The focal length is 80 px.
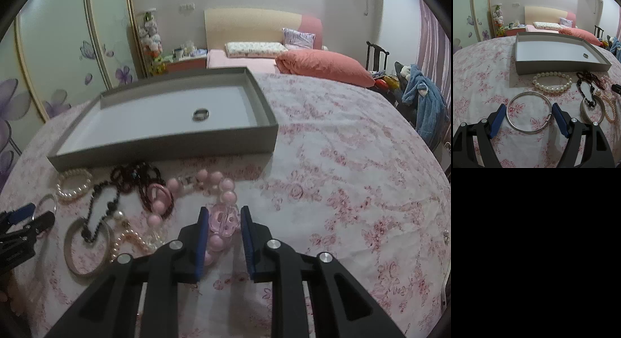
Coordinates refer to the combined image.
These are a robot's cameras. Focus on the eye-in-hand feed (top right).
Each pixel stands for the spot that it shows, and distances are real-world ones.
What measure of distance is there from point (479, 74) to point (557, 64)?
0.600ft

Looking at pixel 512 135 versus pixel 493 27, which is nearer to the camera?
pixel 512 135

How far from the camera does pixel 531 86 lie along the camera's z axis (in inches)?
5.86

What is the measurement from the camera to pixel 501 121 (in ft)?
0.286

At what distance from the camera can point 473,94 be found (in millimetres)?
124

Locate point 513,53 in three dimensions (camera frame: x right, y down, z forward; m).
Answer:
(-0.069, -0.092, 0.219)

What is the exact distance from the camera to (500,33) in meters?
1.542

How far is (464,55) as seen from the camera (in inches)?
8.79

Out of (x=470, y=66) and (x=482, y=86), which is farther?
(x=470, y=66)

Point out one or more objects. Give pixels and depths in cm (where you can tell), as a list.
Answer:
- silver bangle (529, 111)
- gray tray (561, 67): 16.5 cm

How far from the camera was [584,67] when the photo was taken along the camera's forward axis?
176 mm

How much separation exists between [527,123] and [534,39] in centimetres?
29.4

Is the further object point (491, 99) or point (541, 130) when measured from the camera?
point (491, 99)

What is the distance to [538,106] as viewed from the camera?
4.98 inches

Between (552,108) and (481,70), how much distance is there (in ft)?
0.621

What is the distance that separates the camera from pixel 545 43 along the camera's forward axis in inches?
10.70

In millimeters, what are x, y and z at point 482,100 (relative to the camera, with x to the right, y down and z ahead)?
(-98, 31, 119)

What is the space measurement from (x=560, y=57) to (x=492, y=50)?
0.231 metres
